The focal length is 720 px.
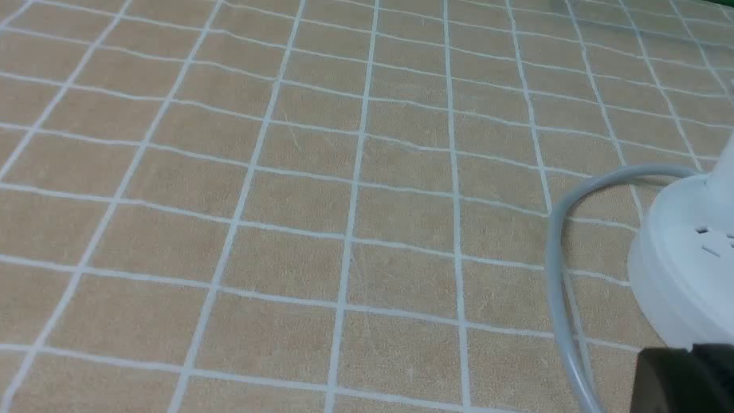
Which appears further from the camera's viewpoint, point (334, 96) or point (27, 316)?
point (334, 96)

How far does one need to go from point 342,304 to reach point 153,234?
0.283 feet

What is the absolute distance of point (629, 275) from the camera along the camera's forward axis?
0.323 meters

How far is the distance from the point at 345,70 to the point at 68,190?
0.596ft

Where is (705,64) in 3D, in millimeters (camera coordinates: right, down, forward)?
(251, -106, 522)

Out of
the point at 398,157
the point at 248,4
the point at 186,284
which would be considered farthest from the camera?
the point at 248,4

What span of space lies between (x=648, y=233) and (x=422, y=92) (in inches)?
6.66

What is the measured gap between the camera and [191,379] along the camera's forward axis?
25.6 cm

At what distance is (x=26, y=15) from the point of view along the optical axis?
1.442ft

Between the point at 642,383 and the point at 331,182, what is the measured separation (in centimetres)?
25.6

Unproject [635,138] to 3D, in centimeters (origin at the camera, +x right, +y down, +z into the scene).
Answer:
(16.1, -4.1, 42.4)

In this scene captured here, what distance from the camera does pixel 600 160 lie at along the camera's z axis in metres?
0.399

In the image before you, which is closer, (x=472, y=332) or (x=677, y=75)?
(x=472, y=332)

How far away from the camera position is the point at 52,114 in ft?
1.203

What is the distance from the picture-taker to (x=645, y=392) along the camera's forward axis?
0.351 feet

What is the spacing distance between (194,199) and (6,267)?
0.258ft

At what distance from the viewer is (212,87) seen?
0.406 meters

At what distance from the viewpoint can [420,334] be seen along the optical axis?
0.930 ft

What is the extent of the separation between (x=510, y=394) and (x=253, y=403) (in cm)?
9.4

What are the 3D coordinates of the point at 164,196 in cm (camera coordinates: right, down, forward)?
(-9.0, -0.4, 33.0)

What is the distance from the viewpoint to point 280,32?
18.39 inches

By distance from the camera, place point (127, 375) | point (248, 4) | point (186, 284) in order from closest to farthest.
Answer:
1. point (127, 375)
2. point (186, 284)
3. point (248, 4)

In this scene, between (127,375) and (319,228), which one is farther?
(319,228)
